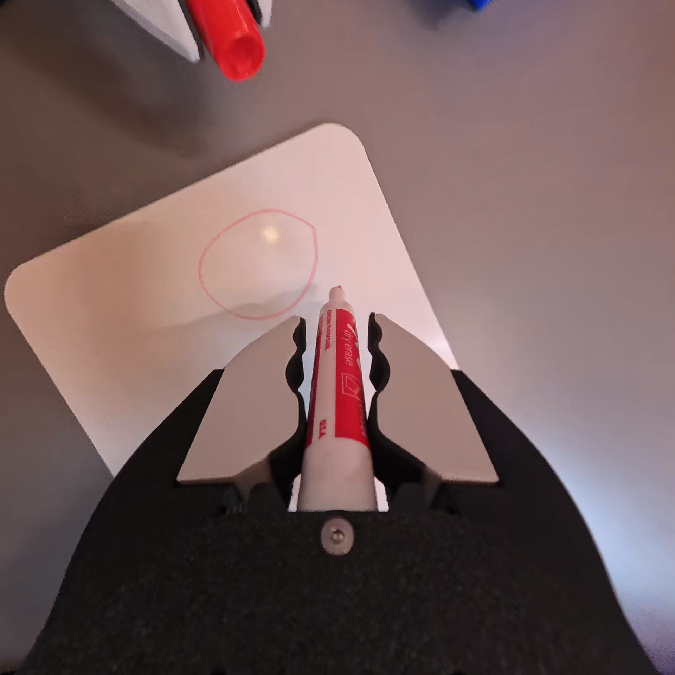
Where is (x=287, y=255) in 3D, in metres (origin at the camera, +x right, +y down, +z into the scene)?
(-0.031, -0.051, 0.176)

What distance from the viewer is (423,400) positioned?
0.082m

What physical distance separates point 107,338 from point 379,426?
0.597 feet

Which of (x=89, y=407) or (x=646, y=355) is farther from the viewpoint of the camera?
(x=646, y=355)

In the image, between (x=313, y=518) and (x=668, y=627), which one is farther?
(x=668, y=627)

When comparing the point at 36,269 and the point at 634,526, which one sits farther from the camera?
the point at 634,526

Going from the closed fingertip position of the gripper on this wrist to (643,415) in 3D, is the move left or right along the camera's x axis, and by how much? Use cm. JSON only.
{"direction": "right", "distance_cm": 22.2}

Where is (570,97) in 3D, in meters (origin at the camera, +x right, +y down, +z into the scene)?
(0.148, -0.153, 0.180)

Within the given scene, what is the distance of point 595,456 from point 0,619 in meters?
0.418

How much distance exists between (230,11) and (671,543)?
0.403 metres

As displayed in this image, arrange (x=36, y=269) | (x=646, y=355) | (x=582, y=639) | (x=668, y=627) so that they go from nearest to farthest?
(x=582, y=639), (x=36, y=269), (x=646, y=355), (x=668, y=627)

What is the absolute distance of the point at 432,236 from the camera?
7.17 inches

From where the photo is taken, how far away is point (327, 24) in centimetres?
16.6

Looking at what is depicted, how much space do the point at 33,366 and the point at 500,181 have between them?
31.1 cm

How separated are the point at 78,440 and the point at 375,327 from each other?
199 mm

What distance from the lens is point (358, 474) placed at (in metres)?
0.065

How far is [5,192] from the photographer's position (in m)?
0.161

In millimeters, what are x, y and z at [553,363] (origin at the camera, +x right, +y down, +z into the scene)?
(149, 18, 196)

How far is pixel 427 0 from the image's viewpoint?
0.553ft

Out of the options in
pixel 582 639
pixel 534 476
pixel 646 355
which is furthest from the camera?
pixel 646 355

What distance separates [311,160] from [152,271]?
0.385 feet

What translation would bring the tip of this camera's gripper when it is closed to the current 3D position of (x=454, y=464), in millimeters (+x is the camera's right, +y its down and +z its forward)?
(27, 37, -79)

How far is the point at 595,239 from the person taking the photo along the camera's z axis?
0.624ft

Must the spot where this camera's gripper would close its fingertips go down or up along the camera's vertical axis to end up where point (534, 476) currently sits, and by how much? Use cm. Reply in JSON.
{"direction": "down", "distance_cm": 3.9}

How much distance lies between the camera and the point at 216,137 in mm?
167

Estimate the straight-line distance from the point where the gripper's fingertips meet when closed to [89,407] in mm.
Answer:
165

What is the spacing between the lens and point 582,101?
0.594ft
